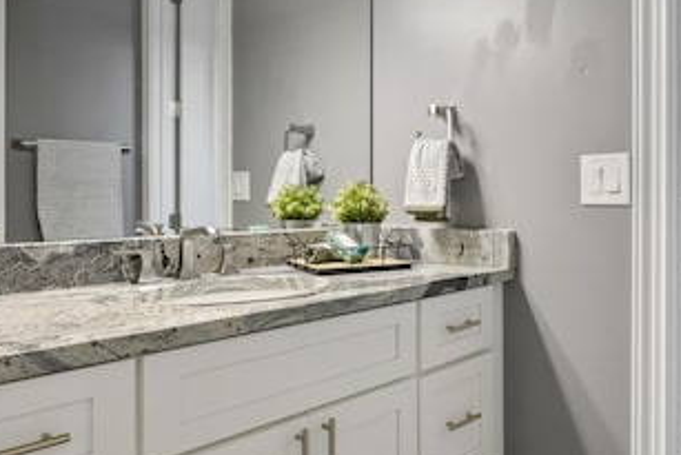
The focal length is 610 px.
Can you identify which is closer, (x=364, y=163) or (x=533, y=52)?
(x=533, y=52)

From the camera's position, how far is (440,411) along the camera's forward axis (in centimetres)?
144

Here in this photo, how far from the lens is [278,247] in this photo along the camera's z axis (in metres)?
1.83

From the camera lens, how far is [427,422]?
1401 mm

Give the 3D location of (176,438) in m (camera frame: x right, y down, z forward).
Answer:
(-0.24, 0.32, 1.03)

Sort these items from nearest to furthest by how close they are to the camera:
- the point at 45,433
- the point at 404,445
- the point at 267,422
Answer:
the point at 45,433 < the point at 267,422 < the point at 404,445

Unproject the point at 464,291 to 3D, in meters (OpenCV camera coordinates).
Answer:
(0.31, 0.16, 1.49)

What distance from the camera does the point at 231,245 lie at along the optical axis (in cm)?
174

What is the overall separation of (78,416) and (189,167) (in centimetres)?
88

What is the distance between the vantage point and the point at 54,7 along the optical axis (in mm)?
1473

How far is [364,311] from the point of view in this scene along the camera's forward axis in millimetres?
1278

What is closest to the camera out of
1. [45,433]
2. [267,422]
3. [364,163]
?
[45,433]

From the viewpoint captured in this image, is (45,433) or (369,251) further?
(369,251)

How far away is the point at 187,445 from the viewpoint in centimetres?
104

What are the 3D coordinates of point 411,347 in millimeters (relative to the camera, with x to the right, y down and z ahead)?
(167, 262, 1366)

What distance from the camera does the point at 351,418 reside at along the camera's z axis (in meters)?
1.25

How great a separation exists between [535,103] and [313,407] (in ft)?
3.02

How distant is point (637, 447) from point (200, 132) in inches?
53.3

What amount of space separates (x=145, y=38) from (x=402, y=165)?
2.55 ft

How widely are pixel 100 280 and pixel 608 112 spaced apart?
1.25 metres

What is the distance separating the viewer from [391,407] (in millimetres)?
1324

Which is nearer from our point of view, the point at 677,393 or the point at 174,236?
the point at 677,393

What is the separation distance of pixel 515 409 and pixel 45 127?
132 centimetres
